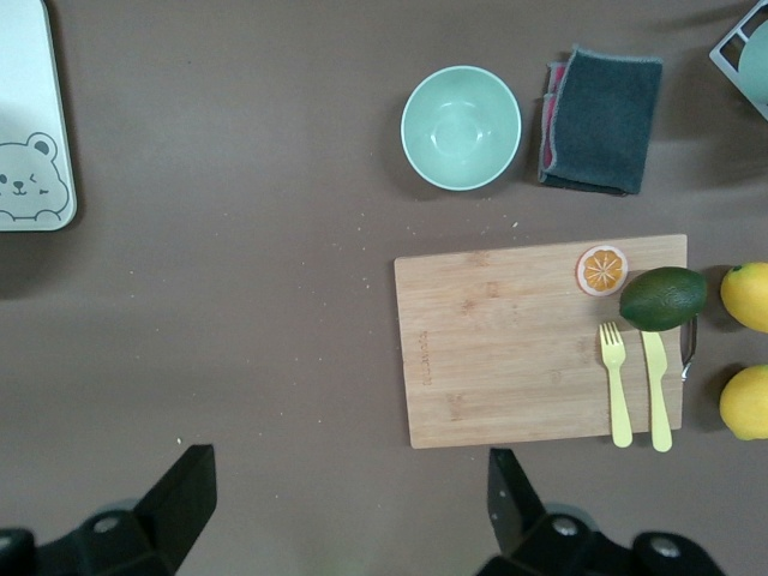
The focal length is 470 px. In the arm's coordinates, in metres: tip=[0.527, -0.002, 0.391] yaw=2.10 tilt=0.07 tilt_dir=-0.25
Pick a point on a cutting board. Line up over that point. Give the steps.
Cutting board: at (540, 343)
Where the gripper would land: (391, 285)
Gap right in the image ≈ 0.174 m
Gap up in the image ≈ -0.068 m
Image right, in the arm's axes = (cos(yaw), sin(yaw)) = (cos(2.10), sin(2.10)) = (-0.505, 0.863)
Image up, in the arm's axes = (-sin(yaw), cos(yaw)) = (-0.863, -0.505)
Move = gap right * image right + gap up * image up = 0.174 * (-0.505, 0.863) + (-0.068) * (-0.863, -0.505) = (-0.029, 0.185) m
New position = tip + move = (0.527, -0.002) + (-0.029, 0.185) = (0.498, 0.183) m
Distance to move = sqrt((-0.029)^2 + 0.185^2) = 0.187 m
Lined up to begin with (within 0.02 m)? 0.187 >= 0.02, so no
